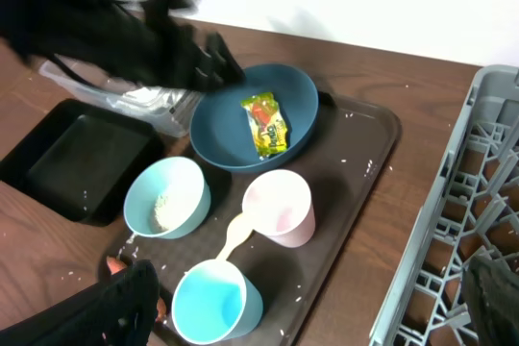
If tape were laid horizontally from the left edge of the picture, which would it reach using less tape, the yellow wrapper or the light blue cup seen at (176, 172)? The light blue cup
Should I tell a person facing the camera to turn to their left from the light blue cup seen at (176, 172) to find the yellow wrapper? Yes
